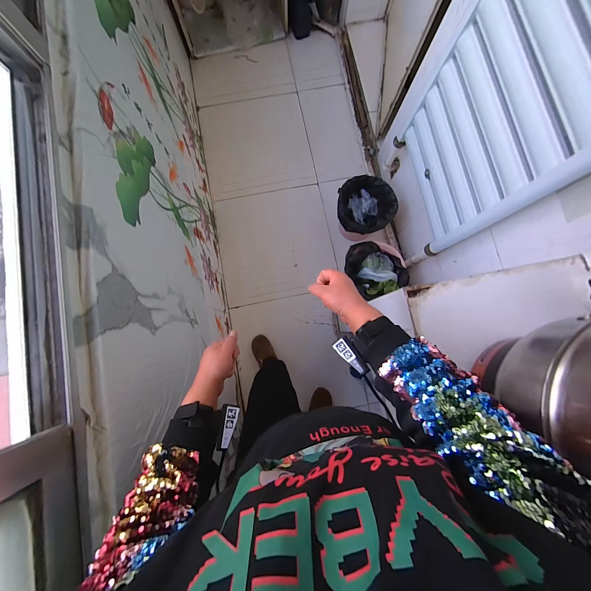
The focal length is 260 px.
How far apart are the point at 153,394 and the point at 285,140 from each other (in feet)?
4.901

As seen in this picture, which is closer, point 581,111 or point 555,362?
point 555,362

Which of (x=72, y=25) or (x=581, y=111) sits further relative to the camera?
(x=72, y=25)

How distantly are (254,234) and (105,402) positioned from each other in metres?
1.104

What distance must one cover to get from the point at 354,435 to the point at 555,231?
2.344 ft

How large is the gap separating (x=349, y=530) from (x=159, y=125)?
1.135 metres

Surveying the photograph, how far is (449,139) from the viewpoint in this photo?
82.3cm

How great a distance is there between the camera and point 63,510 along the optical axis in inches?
13.66

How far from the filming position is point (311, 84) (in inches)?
59.97

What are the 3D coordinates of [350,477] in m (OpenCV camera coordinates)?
(0.049, 0.163, 0.229)

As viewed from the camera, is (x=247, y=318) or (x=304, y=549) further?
(x=247, y=318)

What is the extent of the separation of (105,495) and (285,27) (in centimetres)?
222.6

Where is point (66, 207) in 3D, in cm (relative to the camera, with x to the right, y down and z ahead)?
(-40.1, -15.4, 44.9)

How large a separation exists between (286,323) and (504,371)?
3.295 feet

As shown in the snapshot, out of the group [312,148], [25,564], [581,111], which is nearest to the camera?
[25,564]

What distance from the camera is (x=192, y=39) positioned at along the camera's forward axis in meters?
1.510

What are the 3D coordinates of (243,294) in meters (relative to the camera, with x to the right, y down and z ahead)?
(-0.277, -0.008, 1.369)

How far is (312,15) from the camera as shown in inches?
57.17

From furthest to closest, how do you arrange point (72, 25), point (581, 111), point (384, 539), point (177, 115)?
point (177, 115)
point (72, 25)
point (581, 111)
point (384, 539)

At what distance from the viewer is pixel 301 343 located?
132.5 cm

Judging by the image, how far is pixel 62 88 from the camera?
487mm

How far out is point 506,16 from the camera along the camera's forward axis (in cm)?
57.4

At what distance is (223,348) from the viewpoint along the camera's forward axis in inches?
19.06
